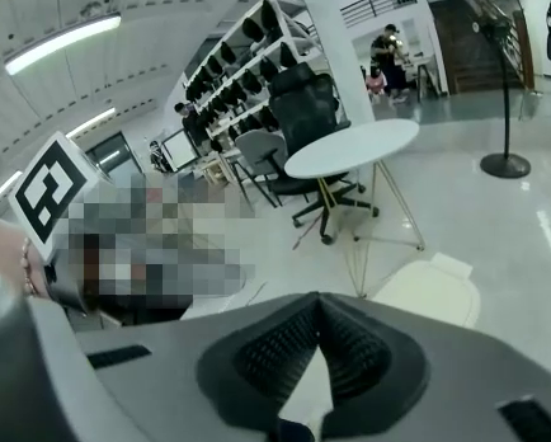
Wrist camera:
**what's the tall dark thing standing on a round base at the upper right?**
It looks like a pedestal fan on a black stand.

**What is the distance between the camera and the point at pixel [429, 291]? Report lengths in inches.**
Close to 13.0 inches.

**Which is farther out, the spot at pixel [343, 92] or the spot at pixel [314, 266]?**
It would be the spot at pixel [343, 92].

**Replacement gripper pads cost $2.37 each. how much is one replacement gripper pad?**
One replacement gripper pad costs $2.37.

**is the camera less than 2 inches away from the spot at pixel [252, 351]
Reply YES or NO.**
NO

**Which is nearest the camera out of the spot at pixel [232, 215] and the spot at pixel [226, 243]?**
The closer one is the spot at pixel [226, 243].

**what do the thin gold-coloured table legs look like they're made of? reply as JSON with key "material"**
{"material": "metal"}

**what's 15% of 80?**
12

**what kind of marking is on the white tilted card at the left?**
black and white square fiducial-style pattern

